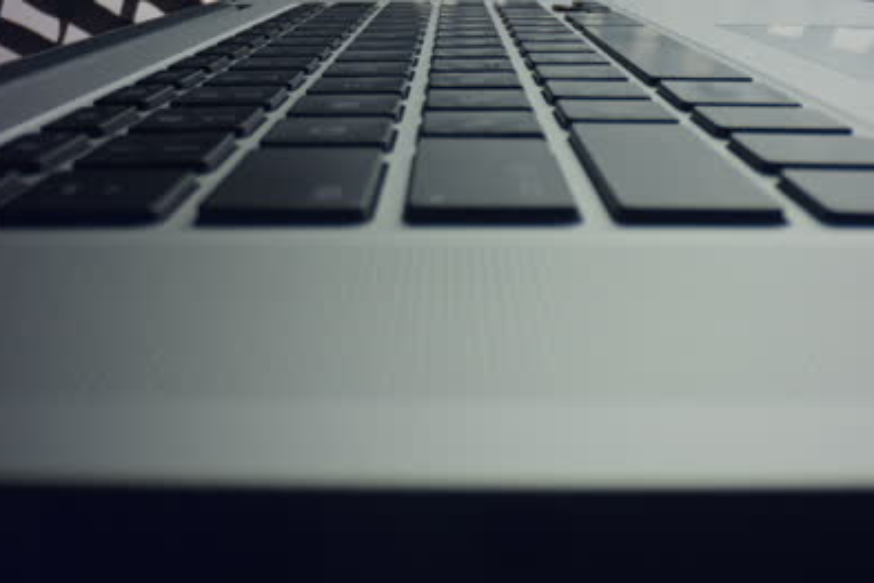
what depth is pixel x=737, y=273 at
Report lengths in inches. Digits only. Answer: 2.2
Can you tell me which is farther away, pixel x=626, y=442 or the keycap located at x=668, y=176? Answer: keycap located at x=668, y=176
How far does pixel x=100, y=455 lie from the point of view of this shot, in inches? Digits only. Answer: 1.6
